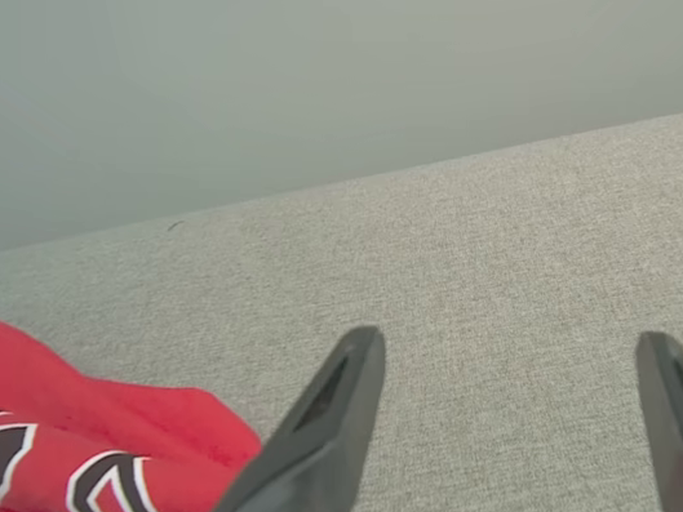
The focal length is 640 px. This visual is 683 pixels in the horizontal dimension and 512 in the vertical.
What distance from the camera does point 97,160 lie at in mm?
680

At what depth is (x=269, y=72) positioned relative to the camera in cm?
60.2

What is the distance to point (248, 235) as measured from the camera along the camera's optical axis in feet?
1.259

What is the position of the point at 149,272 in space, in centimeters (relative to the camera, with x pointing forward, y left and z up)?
(37.2, 10.1, -1.0)

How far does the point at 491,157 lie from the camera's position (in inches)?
15.93

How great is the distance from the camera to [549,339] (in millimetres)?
237

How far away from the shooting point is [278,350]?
280mm

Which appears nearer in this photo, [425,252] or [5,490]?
[5,490]

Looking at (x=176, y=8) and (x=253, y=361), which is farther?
(x=176, y=8)

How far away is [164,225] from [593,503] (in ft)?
1.094

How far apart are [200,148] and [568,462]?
0.535 meters

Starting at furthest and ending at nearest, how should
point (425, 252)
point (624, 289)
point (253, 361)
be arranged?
1. point (425, 252)
2. point (253, 361)
3. point (624, 289)

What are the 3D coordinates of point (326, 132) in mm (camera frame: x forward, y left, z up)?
(627, 12, 117)

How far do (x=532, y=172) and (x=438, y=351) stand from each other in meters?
0.165

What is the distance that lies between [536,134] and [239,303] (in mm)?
388

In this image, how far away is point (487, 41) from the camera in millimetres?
554

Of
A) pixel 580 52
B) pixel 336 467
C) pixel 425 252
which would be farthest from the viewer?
pixel 580 52

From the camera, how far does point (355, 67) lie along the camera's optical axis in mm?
587

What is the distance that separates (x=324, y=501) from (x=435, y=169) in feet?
1.128

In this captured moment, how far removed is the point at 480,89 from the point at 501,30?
0.184 feet

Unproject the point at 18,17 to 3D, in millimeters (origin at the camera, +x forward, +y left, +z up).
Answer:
(607, 266, 200)

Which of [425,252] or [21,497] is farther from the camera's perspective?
[425,252]

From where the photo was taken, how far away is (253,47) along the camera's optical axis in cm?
59.0
